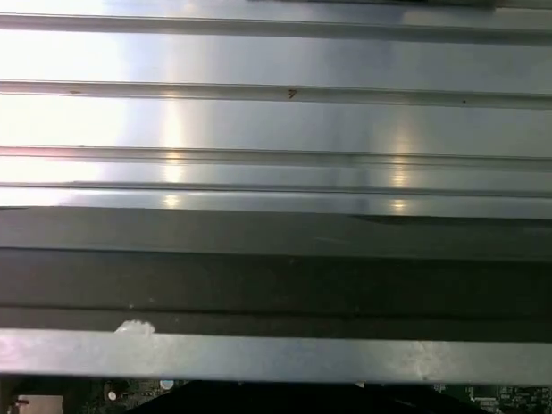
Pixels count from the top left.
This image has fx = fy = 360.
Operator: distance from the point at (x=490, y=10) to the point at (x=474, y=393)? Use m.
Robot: 0.237 m
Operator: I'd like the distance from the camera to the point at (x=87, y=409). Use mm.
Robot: 201 mm
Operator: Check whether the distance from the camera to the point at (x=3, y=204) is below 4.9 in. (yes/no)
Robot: no
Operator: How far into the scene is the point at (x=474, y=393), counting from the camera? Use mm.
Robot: 208 mm
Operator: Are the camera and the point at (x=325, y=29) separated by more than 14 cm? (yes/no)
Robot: yes
